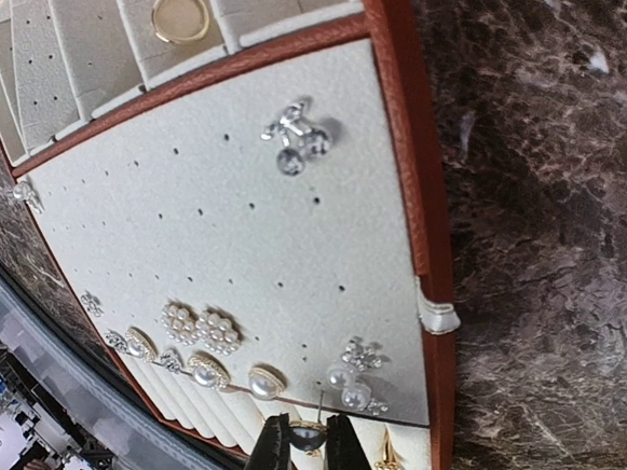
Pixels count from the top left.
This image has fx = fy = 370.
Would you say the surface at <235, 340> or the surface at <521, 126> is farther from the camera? The surface at <235, 340> is further away.
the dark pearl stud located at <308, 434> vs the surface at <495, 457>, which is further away The surface at <495, 457> is the farther one.
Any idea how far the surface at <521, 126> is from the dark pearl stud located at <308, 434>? Around 3.2 inches.
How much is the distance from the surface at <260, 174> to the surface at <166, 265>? Roughly 1.8 inches.
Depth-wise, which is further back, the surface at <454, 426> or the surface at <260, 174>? The surface at <454, 426> is more distant.
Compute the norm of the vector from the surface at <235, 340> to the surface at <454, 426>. 3.4 inches
